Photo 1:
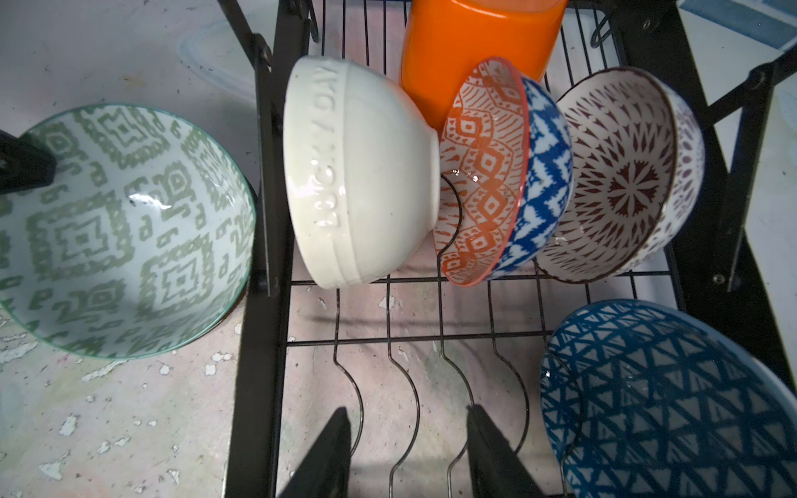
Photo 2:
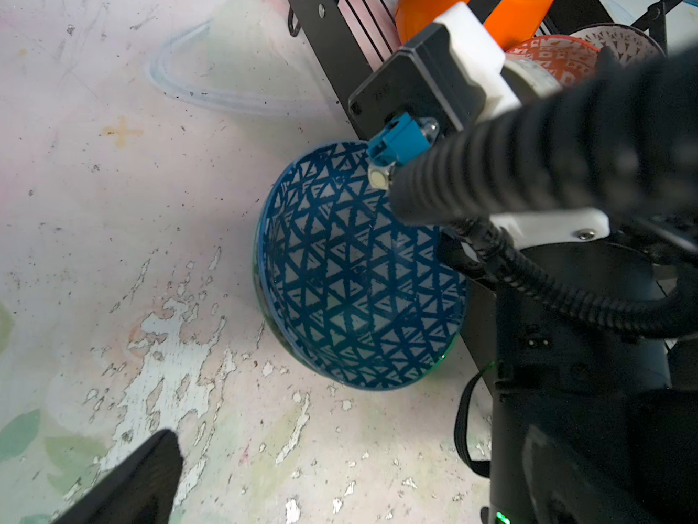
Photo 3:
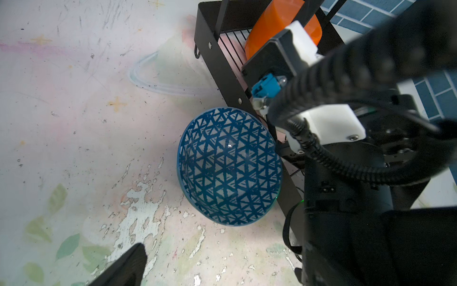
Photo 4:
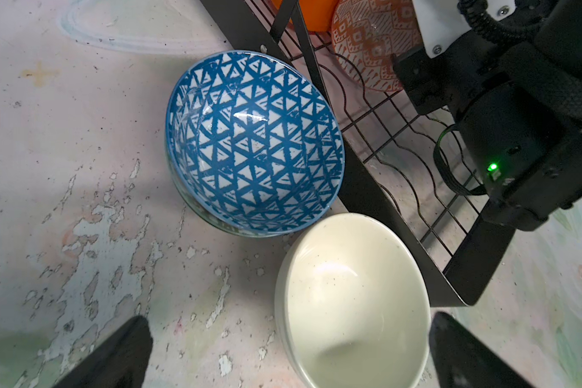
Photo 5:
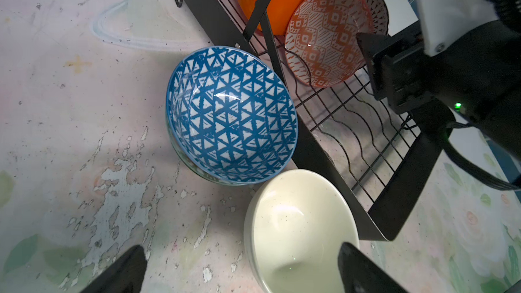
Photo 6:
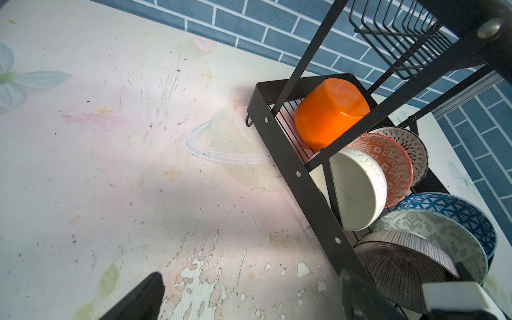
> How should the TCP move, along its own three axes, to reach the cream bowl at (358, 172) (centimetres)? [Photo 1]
That's 1.7cm to the left, 6.7cm up and 5.2cm forward.
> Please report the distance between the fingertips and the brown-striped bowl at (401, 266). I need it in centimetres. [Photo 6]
Estimated at 26.3cm.
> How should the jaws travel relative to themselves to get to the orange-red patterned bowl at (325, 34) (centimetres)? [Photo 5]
12.7cm to the right, 8.5cm up and 25.1cm forward, relative to the hand.
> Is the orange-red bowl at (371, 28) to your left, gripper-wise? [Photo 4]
no
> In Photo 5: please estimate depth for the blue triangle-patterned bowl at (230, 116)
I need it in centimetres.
Roughly 21.5cm from the viewpoint.
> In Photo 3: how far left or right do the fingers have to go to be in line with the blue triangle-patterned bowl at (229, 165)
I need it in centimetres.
It comes to 1.2cm to the right.
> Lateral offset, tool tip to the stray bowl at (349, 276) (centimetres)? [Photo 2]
Should be 0.3cm to the right.
